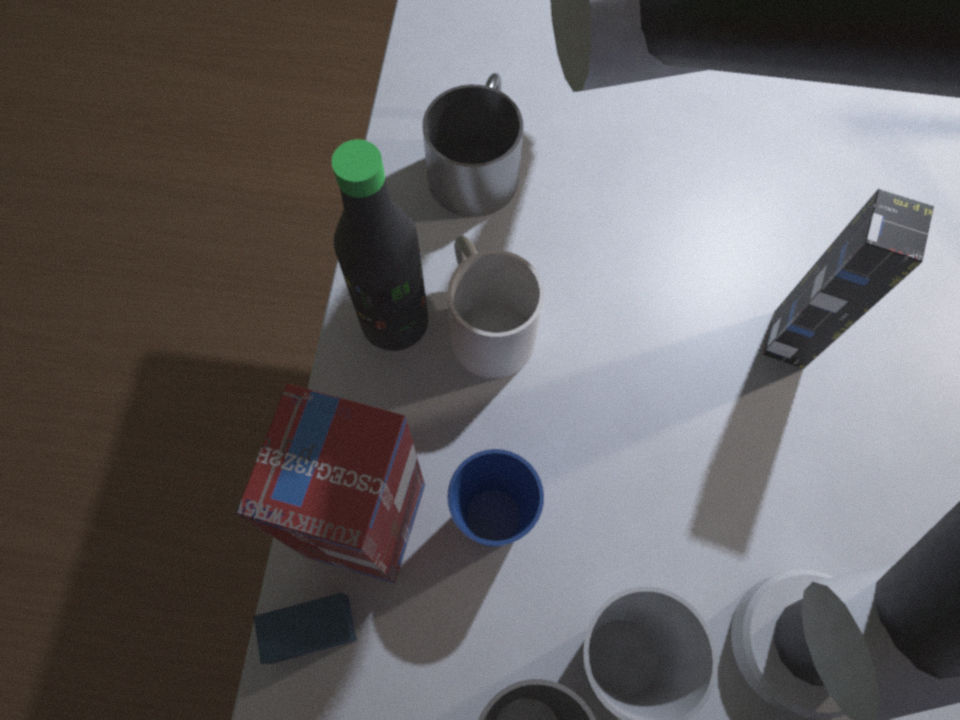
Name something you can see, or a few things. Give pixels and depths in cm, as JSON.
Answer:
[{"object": "box", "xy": [336, 483], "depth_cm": 43.5}, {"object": "mug", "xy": [493, 307], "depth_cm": 68.2}]

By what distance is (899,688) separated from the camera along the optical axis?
0.397m

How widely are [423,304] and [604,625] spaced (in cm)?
28.6

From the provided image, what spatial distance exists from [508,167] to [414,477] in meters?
0.283

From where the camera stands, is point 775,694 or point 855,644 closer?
point 855,644

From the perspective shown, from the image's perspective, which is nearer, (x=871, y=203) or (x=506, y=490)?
(x=871, y=203)

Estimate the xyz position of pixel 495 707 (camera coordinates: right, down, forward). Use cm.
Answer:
(1.0, 22.4, 50.1)

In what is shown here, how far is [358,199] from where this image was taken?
48.0cm

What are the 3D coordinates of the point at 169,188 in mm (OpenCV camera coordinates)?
(-710, -392, 1779)

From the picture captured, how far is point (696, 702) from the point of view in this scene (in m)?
0.480

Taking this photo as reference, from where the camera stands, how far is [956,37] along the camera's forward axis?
0.756 ft

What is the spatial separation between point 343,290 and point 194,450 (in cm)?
100.4

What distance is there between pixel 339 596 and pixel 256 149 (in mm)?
1478

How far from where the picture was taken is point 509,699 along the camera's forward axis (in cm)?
53.3

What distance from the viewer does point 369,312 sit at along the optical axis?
1.974ft

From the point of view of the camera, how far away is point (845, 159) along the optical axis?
744mm

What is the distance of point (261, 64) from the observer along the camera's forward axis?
1.910 m

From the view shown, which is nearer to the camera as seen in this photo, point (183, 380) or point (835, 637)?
point (835, 637)
